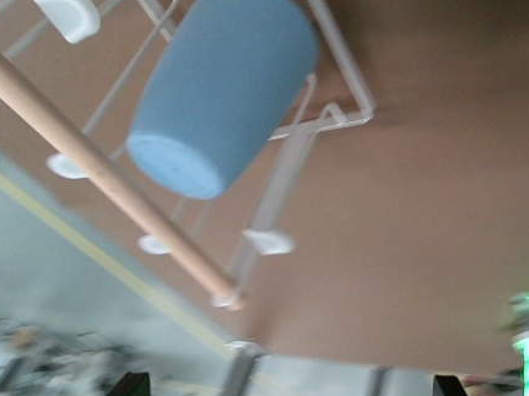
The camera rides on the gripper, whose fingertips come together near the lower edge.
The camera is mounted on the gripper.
In the plane normal to the approach direction, the tool must move to align with the wooden dowel @ (76, 142) by 10.6 centimeters left and 8.5 centimeters up.
Only counting the approach direction, the wooden dowel @ (76, 142) is forward of the fingertip plane by 6.5 centimeters.
